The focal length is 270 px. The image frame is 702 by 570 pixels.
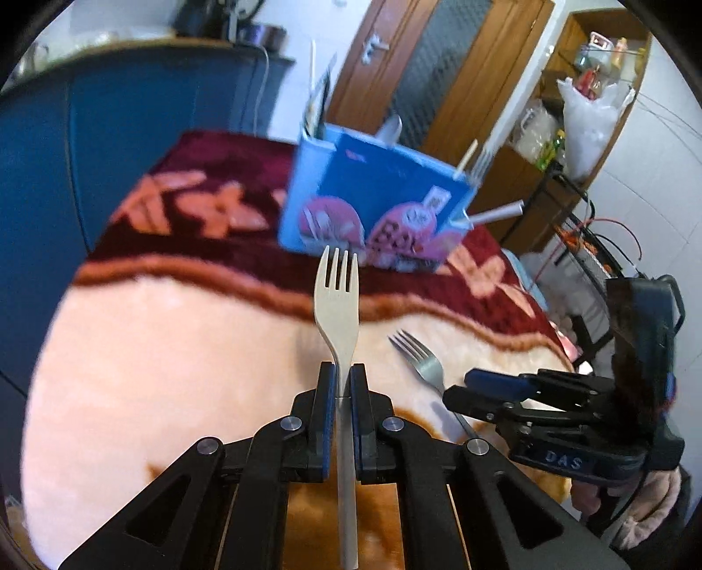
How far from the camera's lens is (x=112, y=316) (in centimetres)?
13.7

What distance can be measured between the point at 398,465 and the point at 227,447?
0.171 ft

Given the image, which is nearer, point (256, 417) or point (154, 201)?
point (256, 417)

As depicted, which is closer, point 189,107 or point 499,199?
point 189,107

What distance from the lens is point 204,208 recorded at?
24.7 cm

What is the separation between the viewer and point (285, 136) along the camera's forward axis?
52.51 inches

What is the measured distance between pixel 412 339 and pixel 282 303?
106 mm

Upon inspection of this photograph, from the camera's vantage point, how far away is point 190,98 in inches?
21.44

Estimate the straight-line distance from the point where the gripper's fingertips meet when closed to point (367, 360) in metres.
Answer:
0.063

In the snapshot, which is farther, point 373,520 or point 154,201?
point 154,201

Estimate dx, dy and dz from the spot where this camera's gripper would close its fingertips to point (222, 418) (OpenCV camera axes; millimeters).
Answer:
(-69, 32, 0)

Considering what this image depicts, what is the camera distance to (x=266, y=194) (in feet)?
0.952

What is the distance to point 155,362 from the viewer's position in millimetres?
134

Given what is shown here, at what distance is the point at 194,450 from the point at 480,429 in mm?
198

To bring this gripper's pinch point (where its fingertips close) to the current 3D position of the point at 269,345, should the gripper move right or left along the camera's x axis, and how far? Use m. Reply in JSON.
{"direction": "left", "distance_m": 0.050}

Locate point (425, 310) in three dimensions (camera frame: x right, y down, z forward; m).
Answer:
(0.075, 0.009, 0.246)

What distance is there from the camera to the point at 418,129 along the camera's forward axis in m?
1.213

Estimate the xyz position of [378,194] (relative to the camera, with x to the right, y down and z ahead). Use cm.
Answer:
(2.6, -8.2, 20.0)

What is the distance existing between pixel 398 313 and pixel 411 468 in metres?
0.175

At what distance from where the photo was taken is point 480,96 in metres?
0.998

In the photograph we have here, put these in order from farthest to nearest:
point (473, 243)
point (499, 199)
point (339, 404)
point (499, 199) > point (473, 243) > point (339, 404)

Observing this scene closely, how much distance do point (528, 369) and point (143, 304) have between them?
366 millimetres

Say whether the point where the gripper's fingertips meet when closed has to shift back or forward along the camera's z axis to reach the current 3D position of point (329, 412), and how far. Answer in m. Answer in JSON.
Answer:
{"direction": "back", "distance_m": 0.042}

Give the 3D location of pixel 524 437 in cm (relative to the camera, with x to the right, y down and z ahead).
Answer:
(8.8, 6.8, 10.0)

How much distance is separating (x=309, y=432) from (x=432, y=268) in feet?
0.850

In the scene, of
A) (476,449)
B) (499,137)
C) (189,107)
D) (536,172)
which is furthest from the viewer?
(499,137)

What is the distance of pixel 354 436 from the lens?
3.15 inches
